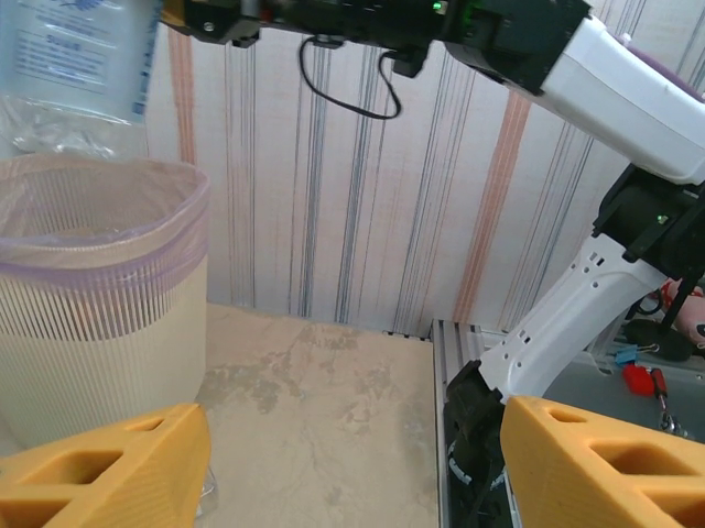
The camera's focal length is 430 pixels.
Question: L/R offset to the bin near x=99, y=297 from the tips? I need it in meters. Number only. Positive means right.
Answer: -0.21

Question: Can you see if the held bottle near x=77, y=55 is left of the fingertips?
Answer: Yes

Question: Robot self-check: advance 0.1 metres in gripper direction; still short of the bin near x=99, y=297?
Answer: Yes

Question: Looking down the gripper's axis, how far ahead of the tips is the held bottle near x=77, y=55? I need it in meters. Number only.
Answer: 0.18

